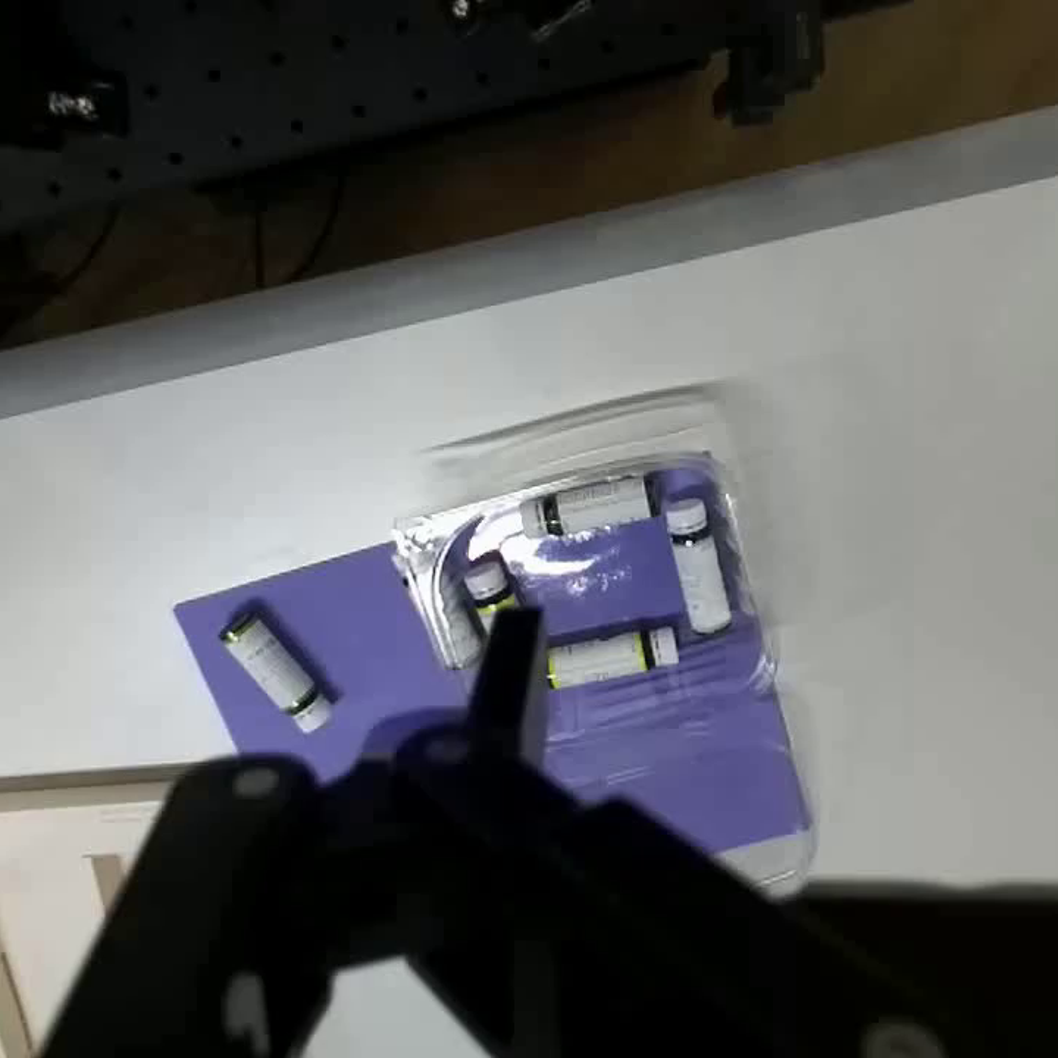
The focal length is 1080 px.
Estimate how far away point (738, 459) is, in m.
0.628
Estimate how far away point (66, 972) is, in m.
0.705
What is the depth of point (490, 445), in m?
0.616
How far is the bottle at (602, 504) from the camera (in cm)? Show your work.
Actual size ≈ 7.3 cm
Edge pixels: (522, 521), (648, 495)
Size in pixels = √((648 − 522)² + (521 − 495)²) = 129 px
Depth = focal length × actual size / size in pixels = 1080 × 7.3 / 129 = 61.1 cm
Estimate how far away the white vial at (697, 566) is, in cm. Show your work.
Actual size ≈ 8.3 cm
Edge pixels: (682, 499), (713, 633)
Size in pixels = √((713 − 682)² + (633 − 499)²) = 138 px
Depth = focal length × actual size / size in pixels = 1080 × 8.3 / 138 = 65.0 cm
